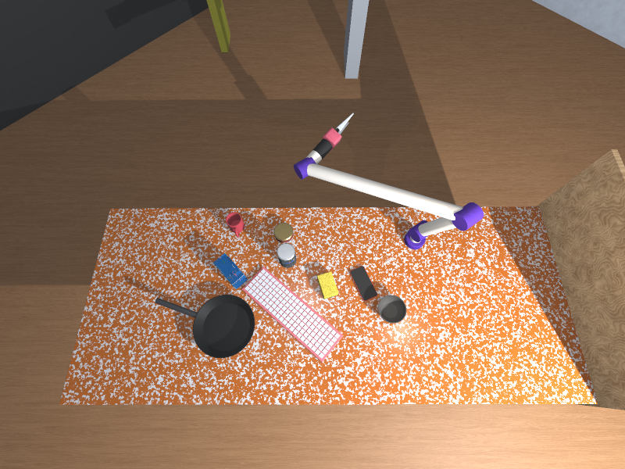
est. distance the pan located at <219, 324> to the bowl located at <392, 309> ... 0.7 m
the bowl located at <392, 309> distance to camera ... 1.3 m
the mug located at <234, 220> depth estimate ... 1.5 m
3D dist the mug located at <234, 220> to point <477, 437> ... 1.7 m
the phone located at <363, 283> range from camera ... 1.4 m
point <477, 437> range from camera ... 1.8 m
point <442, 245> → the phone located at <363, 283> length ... 0.4 m
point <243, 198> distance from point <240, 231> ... 0.9 m
